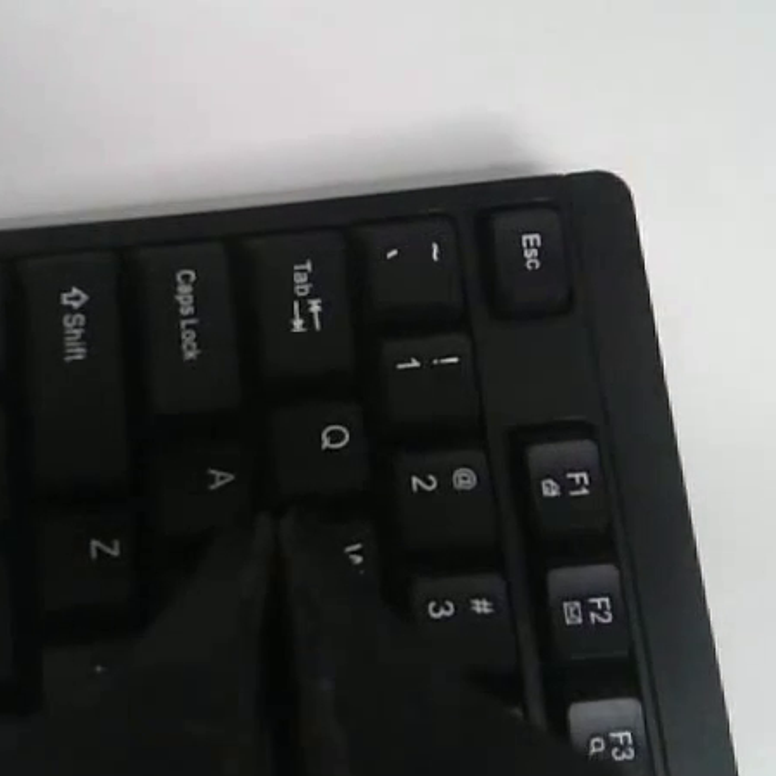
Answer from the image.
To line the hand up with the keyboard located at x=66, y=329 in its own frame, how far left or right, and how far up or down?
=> Shift 0.033 meters to the left and 0.033 meters up.
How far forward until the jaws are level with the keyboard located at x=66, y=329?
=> 0.032 meters forward.
